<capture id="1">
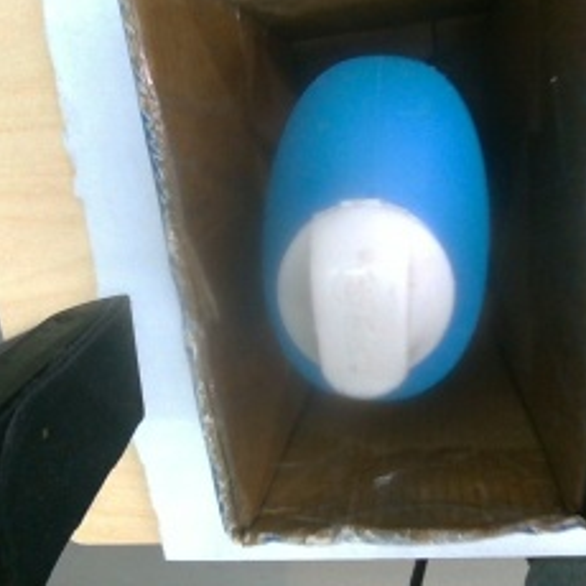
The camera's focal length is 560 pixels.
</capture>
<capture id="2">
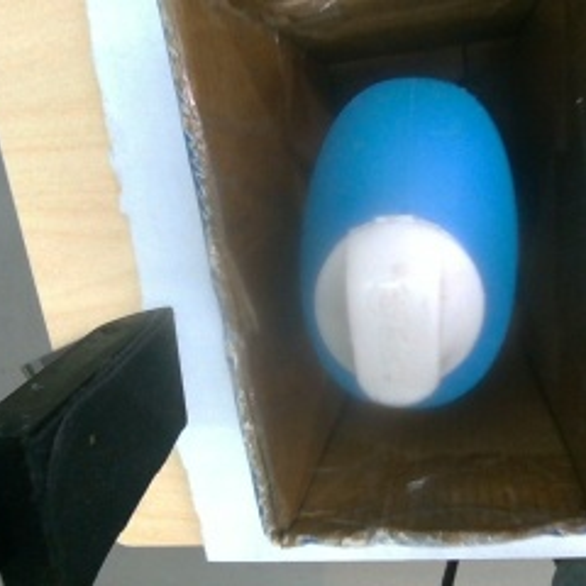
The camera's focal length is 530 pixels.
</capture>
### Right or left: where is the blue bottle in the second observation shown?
Right

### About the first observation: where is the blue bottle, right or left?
Right

